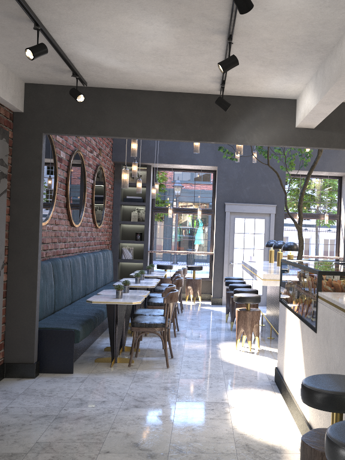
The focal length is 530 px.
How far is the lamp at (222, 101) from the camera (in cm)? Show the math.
Endpoints: (221, 88), (229, 107)
Physical span ≈ 19.5 cm
Span in the image = √((229 − 221)² + (107 − 88)²) = 21 px
Distance from the camera = focal length × physical span ÷ span in the image = 530 × 19.5 ÷ 21 = 492.1 cm
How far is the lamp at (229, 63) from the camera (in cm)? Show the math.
Endpoints: (219, 69), (237, 58)
Physical span ≈ 15.3 cm
Span in the image = √((237 − 219)² + (69 − 58)²) = 21 px
Distance from the camera = focal length × physical span ÷ span in the image = 530 × 15.3 ÷ 21 = 386.1 cm
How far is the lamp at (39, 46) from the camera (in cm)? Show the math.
Endpoints: (35, 27), (45, 54)
Physical span ≈ 20.3 cm
Span in the image = √((45 − 35)² + (54 − 27)²) = 29 px
Distance from the camera = focal length × physical span ÷ span in the image = 530 × 20.3 ÷ 29 = 371.0 cm
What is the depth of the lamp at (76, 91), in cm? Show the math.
Endpoints: (75, 77), (83, 101)
Physical span ≈ 23.4 cm
Span in the image = √((83 − 75)² + (101 − 77)²) = 25 px
Distance from the camera = focal length × physical span ÷ span in the image = 530 × 23.4 ÷ 25 = 496.1 cm
